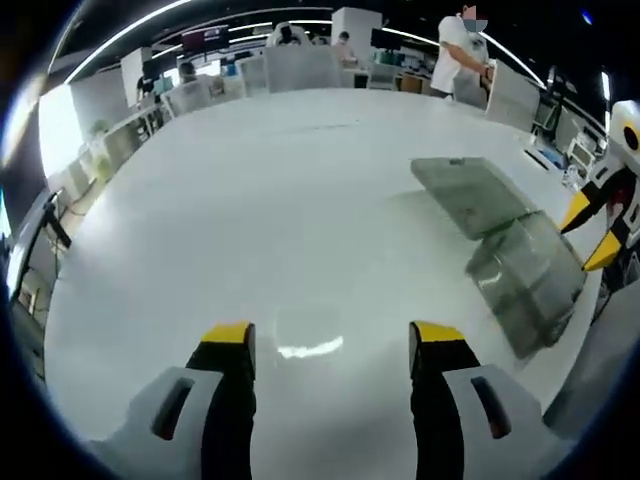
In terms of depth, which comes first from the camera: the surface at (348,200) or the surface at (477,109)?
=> The surface at (348,200).
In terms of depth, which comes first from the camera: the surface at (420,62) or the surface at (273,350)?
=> The surface at (273,350).
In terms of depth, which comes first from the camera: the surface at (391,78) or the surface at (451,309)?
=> The surface at (451,309).
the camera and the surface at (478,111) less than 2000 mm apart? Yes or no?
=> Yes.
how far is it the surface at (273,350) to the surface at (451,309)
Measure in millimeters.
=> 143 mm.
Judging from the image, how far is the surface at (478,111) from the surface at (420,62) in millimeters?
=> 3343 mm.
